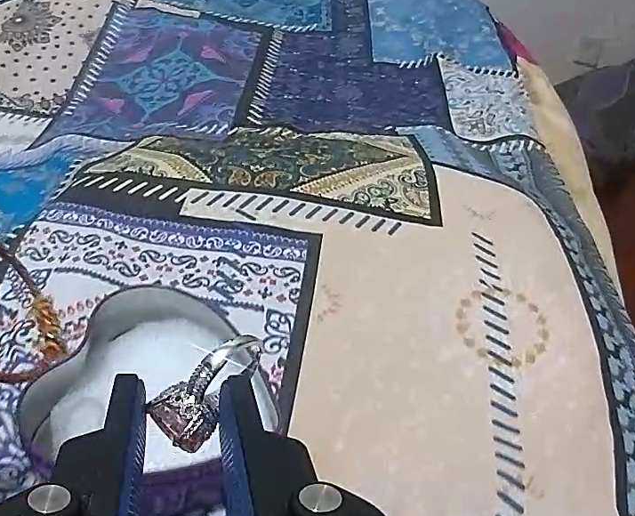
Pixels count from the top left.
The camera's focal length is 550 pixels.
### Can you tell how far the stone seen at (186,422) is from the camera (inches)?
4.7 inches

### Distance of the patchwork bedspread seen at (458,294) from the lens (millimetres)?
295 millimetres

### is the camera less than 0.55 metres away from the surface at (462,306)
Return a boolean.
true

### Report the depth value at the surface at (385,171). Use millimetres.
373 millimetres

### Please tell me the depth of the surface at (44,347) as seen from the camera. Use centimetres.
23.4 centimetres

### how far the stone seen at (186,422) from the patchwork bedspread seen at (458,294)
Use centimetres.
20.7 centimetres

